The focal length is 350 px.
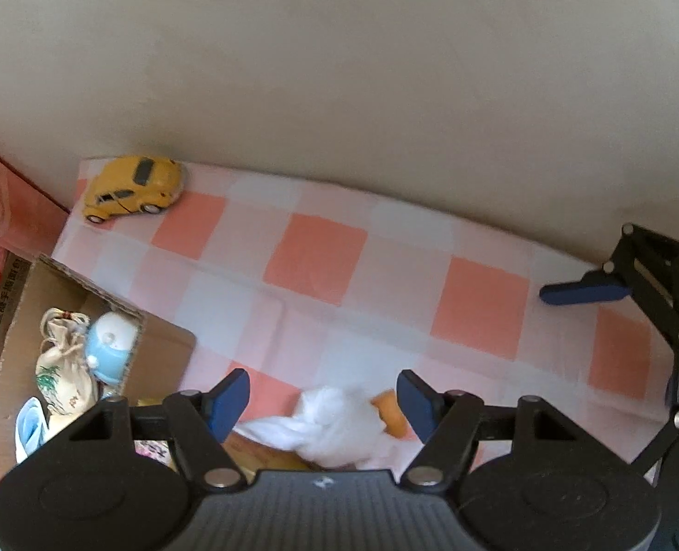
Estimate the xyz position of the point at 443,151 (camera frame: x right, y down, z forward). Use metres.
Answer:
(0.059, -0.071, 0.182)

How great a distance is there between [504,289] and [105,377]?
0.25 metres

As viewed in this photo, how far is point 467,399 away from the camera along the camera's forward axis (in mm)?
103

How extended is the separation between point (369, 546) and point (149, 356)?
0.554ft

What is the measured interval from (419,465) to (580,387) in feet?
0.59

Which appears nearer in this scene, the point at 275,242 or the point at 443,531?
the point at 443,531

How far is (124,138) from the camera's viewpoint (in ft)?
0.86

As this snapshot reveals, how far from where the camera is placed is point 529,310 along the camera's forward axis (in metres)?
0.20

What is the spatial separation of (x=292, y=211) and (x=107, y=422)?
19.0 cm

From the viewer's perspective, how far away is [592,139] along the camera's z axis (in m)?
0.13

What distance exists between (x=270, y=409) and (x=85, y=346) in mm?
123

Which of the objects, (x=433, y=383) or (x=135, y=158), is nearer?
(x=433, y=383)

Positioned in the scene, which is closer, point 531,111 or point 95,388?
point 531,111

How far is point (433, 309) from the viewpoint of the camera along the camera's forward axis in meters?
0.20

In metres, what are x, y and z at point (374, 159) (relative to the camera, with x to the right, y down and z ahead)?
(0.023, -0.074, 0.211)

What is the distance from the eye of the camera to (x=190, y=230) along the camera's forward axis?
25.0cm

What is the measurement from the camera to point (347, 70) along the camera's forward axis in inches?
5.90

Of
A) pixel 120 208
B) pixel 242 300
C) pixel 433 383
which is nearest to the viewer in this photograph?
pixel 433 383

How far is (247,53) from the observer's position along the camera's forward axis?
15.2cm

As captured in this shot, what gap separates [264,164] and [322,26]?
140 millimetres

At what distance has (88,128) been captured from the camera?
254 millimetres

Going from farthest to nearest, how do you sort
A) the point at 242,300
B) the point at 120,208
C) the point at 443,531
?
the point at 120,208, the point at 242,300, the point at 443,531

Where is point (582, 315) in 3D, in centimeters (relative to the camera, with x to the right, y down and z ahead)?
(16.2, 2.4, 18.8)
